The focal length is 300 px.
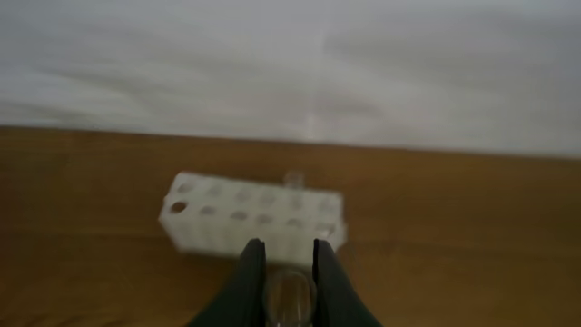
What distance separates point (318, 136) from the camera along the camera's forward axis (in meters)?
0.476

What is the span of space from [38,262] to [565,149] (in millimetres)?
782

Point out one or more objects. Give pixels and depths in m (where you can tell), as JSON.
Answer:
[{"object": "white rack", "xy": [227, 221], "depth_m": 0.307}, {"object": "clear test tube", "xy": [290, 298]}]

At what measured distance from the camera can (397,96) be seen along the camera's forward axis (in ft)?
1.352

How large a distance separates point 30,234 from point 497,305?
57.0 centimetres

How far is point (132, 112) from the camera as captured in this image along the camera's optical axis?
0.442 meters

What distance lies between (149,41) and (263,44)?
13.6cm

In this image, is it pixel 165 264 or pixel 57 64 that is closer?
pixel 165 264

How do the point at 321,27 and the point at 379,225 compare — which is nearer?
the point at 321,27

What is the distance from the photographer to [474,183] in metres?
0.455

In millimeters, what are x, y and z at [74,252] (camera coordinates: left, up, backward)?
(257, -103, -354)

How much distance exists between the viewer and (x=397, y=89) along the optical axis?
403 mm

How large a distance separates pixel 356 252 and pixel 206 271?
185 millimetres

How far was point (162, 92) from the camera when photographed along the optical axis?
0.410 metres

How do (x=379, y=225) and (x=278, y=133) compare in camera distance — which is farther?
(x=278, y=133)

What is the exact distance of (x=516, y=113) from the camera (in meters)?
0.432

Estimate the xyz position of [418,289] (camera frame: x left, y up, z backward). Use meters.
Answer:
(-0.154, -0.147, -0.353)

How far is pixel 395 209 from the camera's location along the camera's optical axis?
0.418 meters
